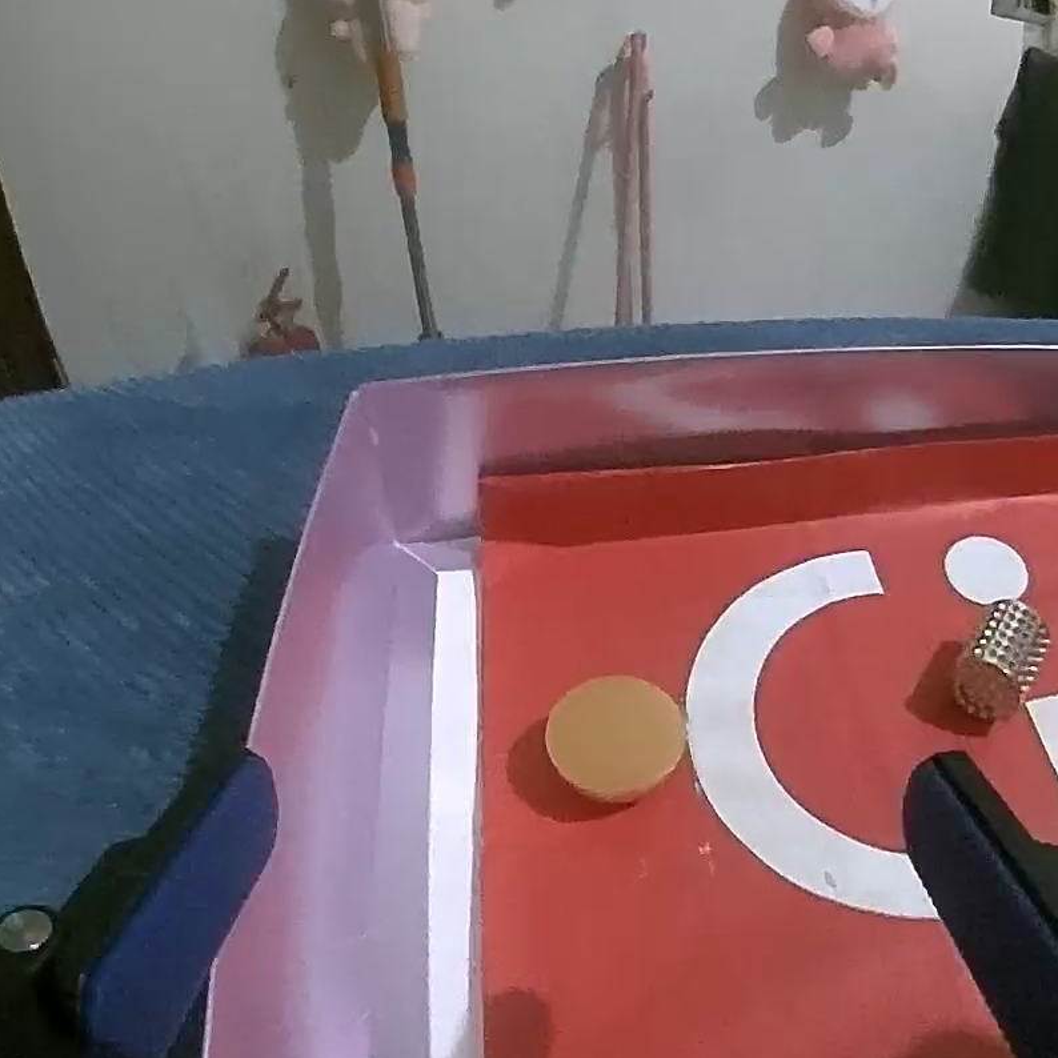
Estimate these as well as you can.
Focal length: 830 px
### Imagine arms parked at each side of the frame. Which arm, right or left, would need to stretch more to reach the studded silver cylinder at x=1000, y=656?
left

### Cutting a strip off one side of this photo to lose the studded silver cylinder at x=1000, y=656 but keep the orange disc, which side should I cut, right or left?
right

